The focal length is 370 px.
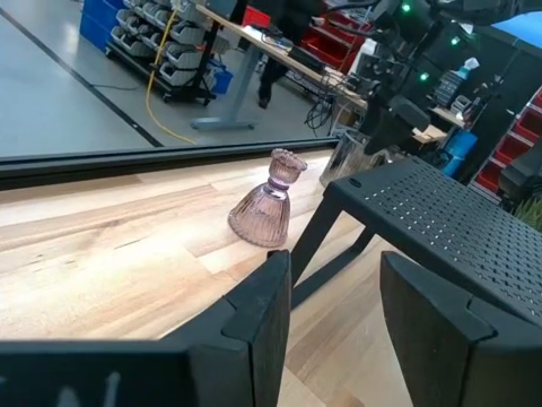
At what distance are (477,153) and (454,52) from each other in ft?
12.739

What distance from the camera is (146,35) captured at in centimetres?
312.5

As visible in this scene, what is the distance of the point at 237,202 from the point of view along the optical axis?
44.2 centimetres

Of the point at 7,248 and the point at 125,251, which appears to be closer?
the point at 7,248

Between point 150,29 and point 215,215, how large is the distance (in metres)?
3.230

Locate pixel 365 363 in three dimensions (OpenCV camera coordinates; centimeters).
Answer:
(8.0, 13.5, 30.1)

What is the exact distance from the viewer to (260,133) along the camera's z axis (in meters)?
3.338

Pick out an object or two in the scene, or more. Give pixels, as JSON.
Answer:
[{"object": "pink glass holder", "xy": [265, 206]}]

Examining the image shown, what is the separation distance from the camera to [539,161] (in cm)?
56.8

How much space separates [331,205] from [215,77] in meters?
3.438

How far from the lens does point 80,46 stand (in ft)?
10.988

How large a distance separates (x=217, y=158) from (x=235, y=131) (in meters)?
2.751

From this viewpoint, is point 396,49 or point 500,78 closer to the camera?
point 396,49

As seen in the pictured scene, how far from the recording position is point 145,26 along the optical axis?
10.332ft

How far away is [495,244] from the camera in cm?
25.6

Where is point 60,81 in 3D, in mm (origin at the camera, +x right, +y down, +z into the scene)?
(-1428, -828, 2624)

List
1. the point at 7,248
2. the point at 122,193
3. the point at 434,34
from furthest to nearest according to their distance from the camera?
the point at 434,34 > the point at 122,193 > the point at 7,248

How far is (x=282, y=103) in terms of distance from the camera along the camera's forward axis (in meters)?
4.507
